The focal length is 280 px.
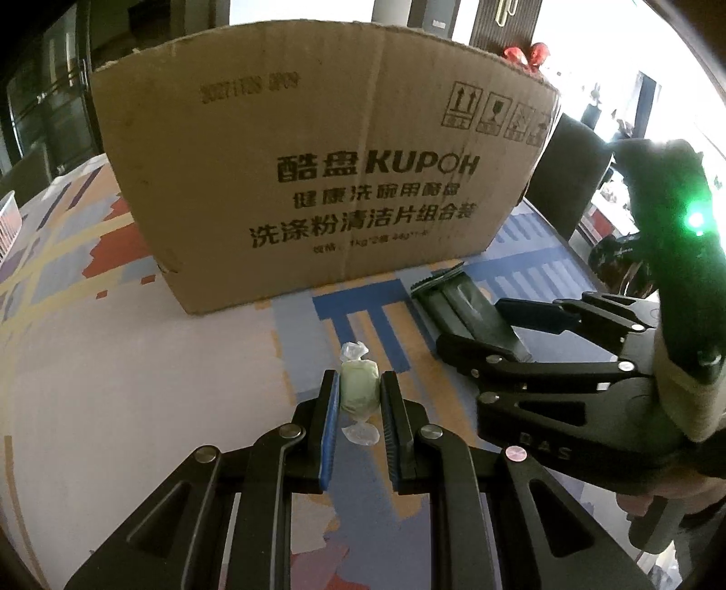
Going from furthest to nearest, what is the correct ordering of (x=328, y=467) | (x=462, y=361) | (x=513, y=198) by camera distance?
(x=513, y=198), (x=462, y=361), (x=328, y=467)

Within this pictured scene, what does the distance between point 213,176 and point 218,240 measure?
34mm

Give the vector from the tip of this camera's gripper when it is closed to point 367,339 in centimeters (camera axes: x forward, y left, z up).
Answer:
(3.0, -0.5, 1.7)

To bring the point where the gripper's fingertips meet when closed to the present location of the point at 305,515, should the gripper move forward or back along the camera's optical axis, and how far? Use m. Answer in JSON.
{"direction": "back", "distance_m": 0.026}

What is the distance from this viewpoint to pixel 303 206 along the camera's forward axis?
117 millimetres

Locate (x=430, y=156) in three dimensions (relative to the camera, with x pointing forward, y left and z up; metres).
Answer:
(0.114, -0.033, 0.071)

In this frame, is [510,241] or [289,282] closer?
[289,282]

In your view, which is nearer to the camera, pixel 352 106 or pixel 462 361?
pixel 352 106

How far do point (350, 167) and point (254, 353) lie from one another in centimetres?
10.8

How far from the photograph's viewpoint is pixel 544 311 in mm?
142

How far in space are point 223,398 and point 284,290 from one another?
0.073 meters

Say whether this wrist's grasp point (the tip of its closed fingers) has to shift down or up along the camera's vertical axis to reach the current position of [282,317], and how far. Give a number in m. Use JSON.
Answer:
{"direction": "up", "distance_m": 0.030}

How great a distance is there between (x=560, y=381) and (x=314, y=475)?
0.093 m

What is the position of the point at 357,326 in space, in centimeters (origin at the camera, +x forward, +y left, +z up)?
(16.5, 0.1, -1.0)

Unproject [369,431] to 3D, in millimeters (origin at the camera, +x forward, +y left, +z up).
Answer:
(114, -4, -54)

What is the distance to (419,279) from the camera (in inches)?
7.51

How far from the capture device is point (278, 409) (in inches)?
5.21

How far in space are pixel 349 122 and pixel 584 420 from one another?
13.2cm

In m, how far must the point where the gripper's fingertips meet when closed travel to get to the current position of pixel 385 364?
0.028

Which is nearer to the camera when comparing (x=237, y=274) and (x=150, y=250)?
(x=150, y=250)

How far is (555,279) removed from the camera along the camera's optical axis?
8.44 inches

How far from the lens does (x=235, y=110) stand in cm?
6.9

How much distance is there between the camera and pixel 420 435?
75mm

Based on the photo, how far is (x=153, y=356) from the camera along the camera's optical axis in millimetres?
135

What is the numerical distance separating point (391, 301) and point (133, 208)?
153 millimetres

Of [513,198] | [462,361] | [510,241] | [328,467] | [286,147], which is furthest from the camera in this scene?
[510,241]

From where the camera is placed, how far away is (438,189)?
13.4 cm
